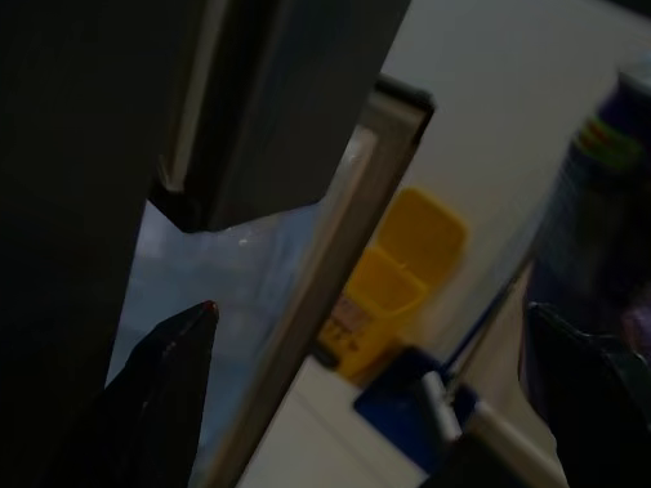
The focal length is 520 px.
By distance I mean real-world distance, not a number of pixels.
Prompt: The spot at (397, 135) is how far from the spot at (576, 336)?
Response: 302mm

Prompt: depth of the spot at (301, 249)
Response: 406mm

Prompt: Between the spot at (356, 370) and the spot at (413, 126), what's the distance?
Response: 878mm

